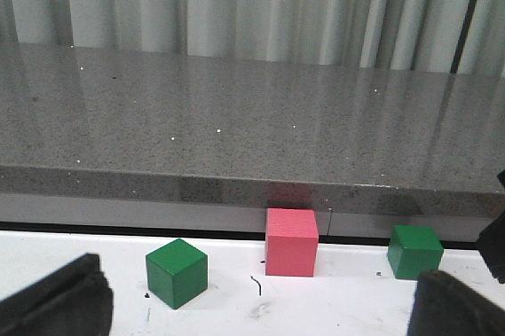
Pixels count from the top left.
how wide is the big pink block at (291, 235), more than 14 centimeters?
No
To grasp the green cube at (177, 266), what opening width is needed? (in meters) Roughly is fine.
About 0.07 meters
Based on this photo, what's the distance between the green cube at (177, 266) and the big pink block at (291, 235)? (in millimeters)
About 132 millimeters
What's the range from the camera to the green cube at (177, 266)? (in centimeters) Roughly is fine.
About 46 centimeters
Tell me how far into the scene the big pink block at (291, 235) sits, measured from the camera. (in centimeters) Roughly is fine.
About 50 centimeters
